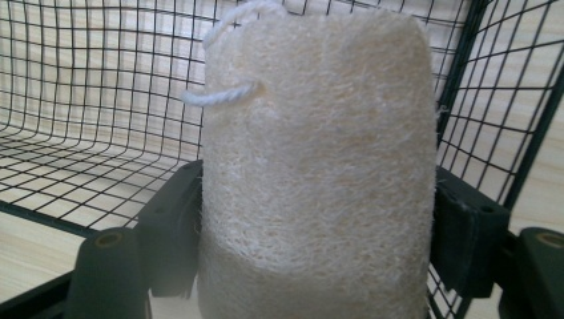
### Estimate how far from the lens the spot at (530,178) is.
15.2 cm

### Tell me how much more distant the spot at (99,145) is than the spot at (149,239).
14.2 cm

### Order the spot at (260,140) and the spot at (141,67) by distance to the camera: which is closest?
The spot at (260,140)

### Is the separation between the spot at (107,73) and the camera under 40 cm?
Yes

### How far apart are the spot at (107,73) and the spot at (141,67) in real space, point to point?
2.8 cm

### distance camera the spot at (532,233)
6.5 cm

